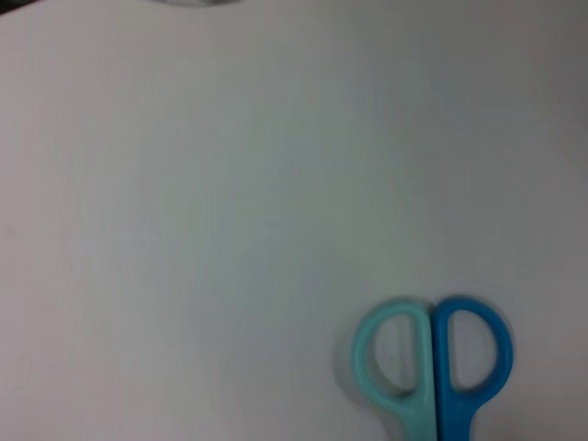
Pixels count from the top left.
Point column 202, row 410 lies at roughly 18 cm from the camera.
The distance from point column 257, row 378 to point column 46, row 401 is 6 cm.
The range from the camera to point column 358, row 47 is 19 cm.
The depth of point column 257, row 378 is 18 cm.
